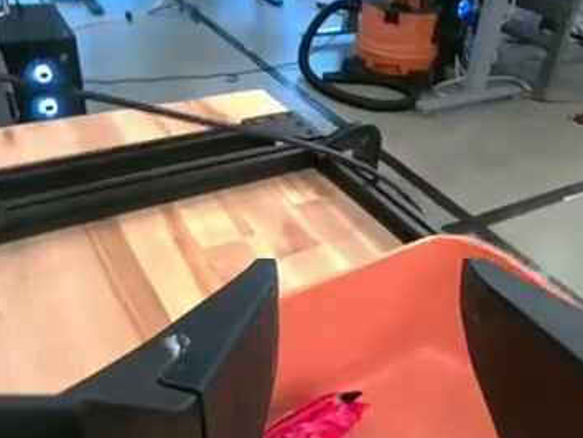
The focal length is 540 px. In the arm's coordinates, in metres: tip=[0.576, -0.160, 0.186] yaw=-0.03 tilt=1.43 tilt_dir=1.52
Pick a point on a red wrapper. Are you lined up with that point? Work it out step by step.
Red wrapper: pixel (305, 435)
Spot straight below the gripper: below the image
Error right in the image ≈ -0.011 m
Error up in the image ≈ 0.076 m
Image right, in the arm's axes = (cos(yaw), sin(yaw)) = (cos(-0.03), sin(-0.03)) = (1.000, -0.030)
Image up, in the arm's axes = (-sin(yaw), cos(yaw)) = (0.030, 1.000)
Move = error right · image right + error up · image up = -0.011 · (1.000, -0.030) + 0.076 · (0.030, 1.000) = (-0.009, 0.076) m
Goal = tip + move = (0.576, -0.160) + (-0.009, 0.076) = (0.567, -0.084) m
Length of the move = √((-0.009)² + 0.076²) = 0.077 m
Lined up (within 0.02 m)? 0.077 ≥ 0.02, so no
